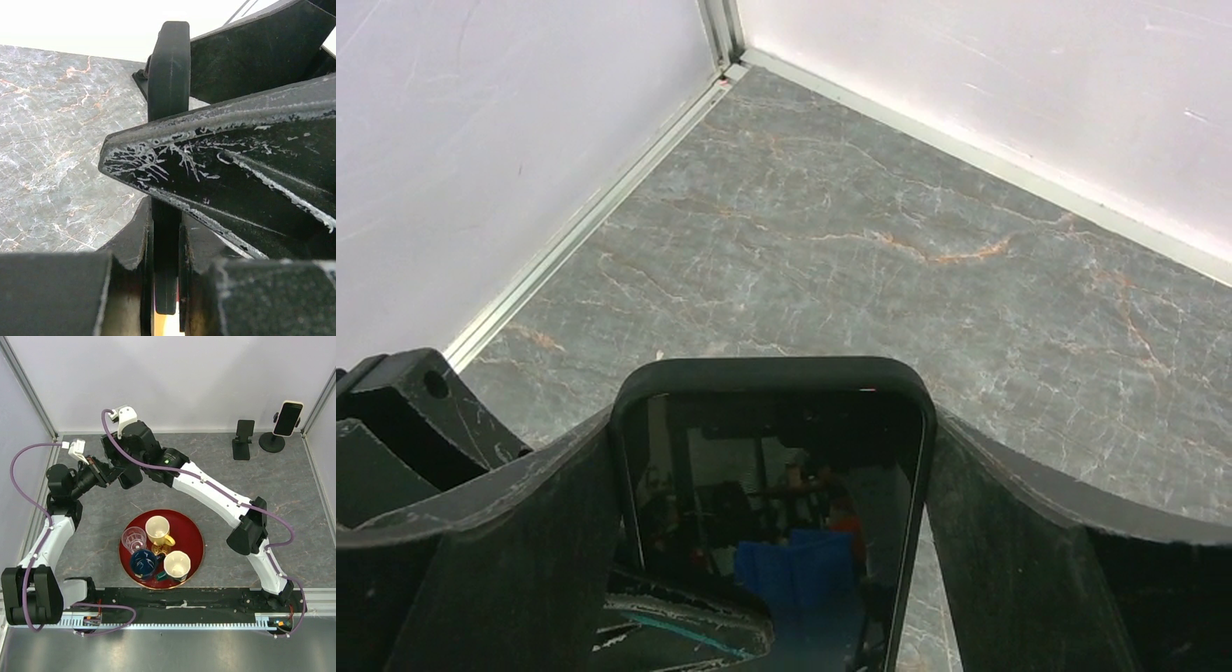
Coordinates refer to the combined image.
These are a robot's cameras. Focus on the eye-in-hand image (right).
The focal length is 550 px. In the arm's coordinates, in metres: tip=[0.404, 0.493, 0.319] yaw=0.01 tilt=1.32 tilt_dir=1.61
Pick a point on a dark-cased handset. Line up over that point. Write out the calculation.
Dark-cased handset: at (770, 504)
Where the gripper would land: (774, 413)
Gap right in the picture ≈ -0.001 m
Gap up in the picture ≈ -0.024 m
Picture right, in the arm's axes = (cos(yaw), sin(yaw)) = (cos(0.01), sin(0.01)) = (1.000, 0.010)
Picture up, in the arm's axes = (-sin(yaw), cos(yaw)) = (-0.010, 1.000)
Move = gap right · picture right + gap up · picture up = -0.001 · (1.000, 0.010) + (-0.024) · (-0.010, 1.000) = (-0.001, -0.024) m
New position = tip + move = (0.404, 0.493) + (-0.001, -0.024) = (0.403, 0.469) m
Length of the move = √((-0.001)² + (-0.024)²) = 0.024 m
Lined up before moving (within 0.02 m)? 0.024 ≥ 0.02, so no
